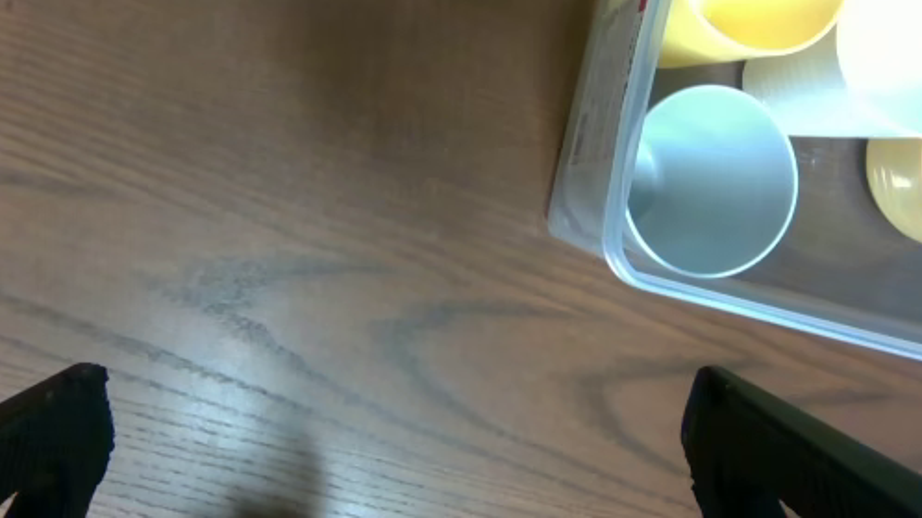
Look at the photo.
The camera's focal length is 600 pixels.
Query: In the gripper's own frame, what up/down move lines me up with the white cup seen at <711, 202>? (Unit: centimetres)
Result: You'd move 5.7 centimetres down.
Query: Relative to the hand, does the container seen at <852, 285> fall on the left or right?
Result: Should be right.
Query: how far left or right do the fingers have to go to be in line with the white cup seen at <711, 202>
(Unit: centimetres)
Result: Estimate: 14.9 centimetres right.
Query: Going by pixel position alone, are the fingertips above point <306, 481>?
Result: Yes.
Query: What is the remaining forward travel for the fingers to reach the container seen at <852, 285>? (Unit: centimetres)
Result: Approximately 20.9 centimetres.
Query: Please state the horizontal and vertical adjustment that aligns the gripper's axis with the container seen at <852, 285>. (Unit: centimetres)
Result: It's 26.3 centimetres right and 12.8 centimetres down.
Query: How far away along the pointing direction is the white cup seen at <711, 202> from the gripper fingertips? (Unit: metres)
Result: It's 0.175 metres.
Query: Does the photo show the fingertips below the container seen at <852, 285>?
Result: Yes.
